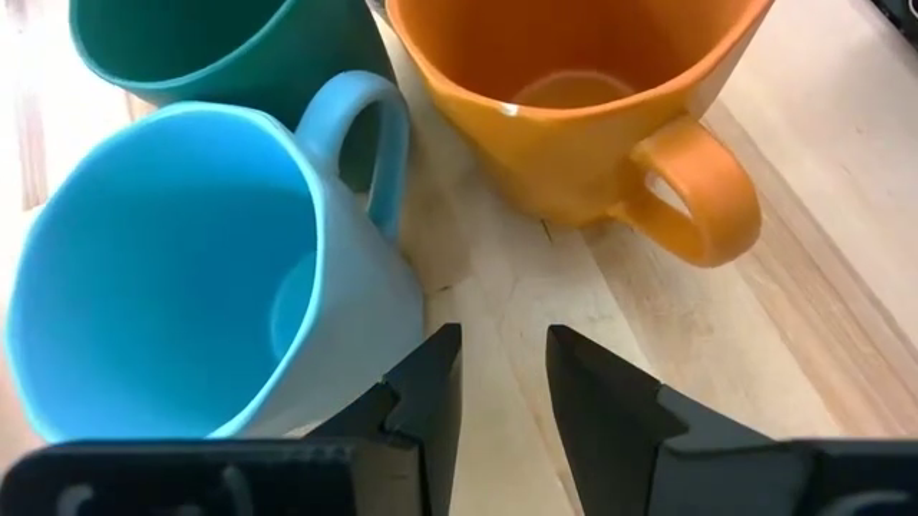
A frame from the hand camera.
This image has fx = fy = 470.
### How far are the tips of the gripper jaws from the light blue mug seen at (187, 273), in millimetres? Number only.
117

